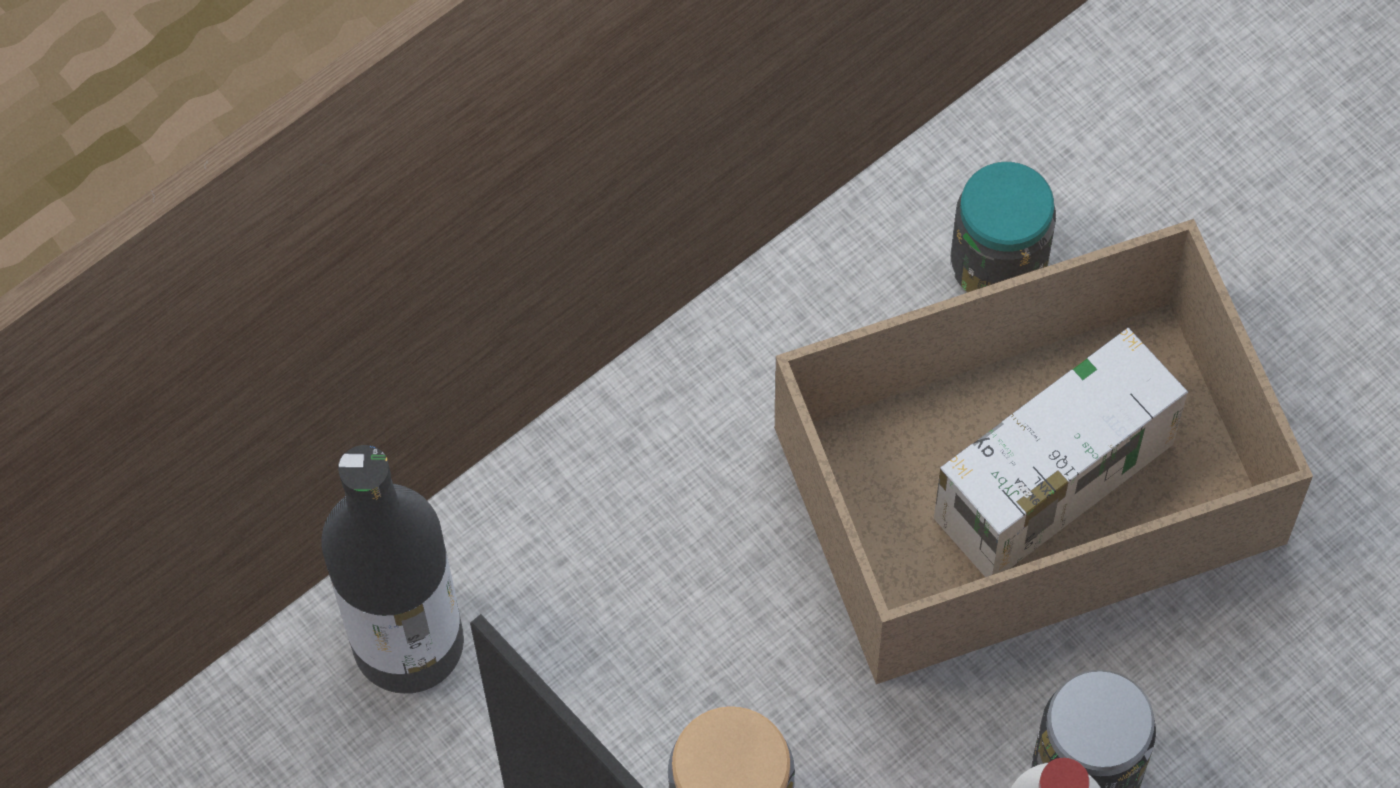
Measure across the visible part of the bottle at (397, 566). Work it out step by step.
True size ≈ 7.4 cm
Opposite edges: (331, 581), (446, 556)
Size in pixels = √((446 − 331)² + (581 − 556)²) = 118 px
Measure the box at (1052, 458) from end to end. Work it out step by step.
True size ≈ 18.5 cm
Opposite edges: (950, 536), (1168, 371)
Size in pixels = √((1168 − 950)² + (536 − 371)²) = 273 px
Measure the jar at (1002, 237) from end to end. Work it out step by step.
True size ≈ 8.4 cm
Opposite edges: (997, 282), (1011, 162)
Size in pixels = √((1011 − 997)² + (282 − 162)²) = 121 px
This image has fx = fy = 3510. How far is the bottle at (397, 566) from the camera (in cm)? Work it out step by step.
Depth = focal length × true size / size in pixels = 3510 × 7.4 / 118 = 220.1 cm
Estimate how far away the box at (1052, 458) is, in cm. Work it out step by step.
Depth = focal length × true size / size in pixels = 3510 × 18.5 / 273 = 237.9 cm
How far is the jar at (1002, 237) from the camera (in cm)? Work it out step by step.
Depth = focal length × true size / size in pixels = 3510 × 8.4 / 121 = 243.7 cm
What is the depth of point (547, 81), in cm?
255.1
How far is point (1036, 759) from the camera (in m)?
2.281
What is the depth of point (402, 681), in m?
2.337
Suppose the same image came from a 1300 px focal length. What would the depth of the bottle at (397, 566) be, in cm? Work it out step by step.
Depth = focal length × true size / size in pixels = 1300 × 7.4 / 118 = 81.5 cm
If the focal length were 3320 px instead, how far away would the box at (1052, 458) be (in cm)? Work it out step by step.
Depth = focal length × true size / size in pixels = 3320 × 18.5 / 273 = 225.0 cm
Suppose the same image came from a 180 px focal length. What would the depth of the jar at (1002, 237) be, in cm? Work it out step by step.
Depth = focal length × true size / size in pixels = 180 × 8.4 / 121 = 12.5 cm
